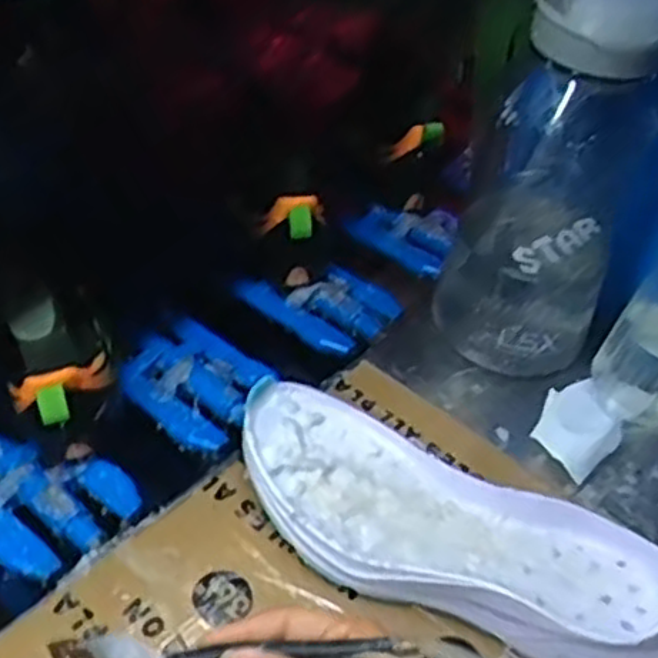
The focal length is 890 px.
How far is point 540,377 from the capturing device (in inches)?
26.57

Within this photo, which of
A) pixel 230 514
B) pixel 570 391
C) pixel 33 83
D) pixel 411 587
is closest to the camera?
pixel 411 587

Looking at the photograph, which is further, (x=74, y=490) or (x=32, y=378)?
(x=74, y=490)

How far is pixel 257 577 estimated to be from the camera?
52.0 centimetres

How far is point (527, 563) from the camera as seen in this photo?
0.52 meters

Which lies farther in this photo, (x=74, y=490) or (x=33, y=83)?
(x=33, y=83)

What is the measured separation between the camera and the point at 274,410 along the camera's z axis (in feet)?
1.83

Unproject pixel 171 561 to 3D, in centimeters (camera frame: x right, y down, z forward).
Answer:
(-9.0, 13.4, 51.5)

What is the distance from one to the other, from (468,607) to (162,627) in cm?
16.9

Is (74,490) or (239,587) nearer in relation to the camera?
(239,587)

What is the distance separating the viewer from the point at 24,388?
0.55m

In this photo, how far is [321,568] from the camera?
20.18 inches

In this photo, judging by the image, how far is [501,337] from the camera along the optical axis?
2.154ft

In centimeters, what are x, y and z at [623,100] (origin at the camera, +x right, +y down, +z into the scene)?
(18.2, -14.1, 55.1)

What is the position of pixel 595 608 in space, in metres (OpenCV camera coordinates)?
(0.150, 0.157, 0.496)

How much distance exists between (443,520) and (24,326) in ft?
0.91

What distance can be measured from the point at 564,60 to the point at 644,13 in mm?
55

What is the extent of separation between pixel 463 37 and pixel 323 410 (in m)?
0.39

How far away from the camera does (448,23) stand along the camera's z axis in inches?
31.06

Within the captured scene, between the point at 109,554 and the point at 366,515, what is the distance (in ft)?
0.50

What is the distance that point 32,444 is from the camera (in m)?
0.60

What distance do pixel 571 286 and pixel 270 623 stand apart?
358mm

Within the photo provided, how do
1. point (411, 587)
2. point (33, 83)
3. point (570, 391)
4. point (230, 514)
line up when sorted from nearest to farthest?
point (411, 587)
point (230, 514)
point (570, 391)
point (33, 83)
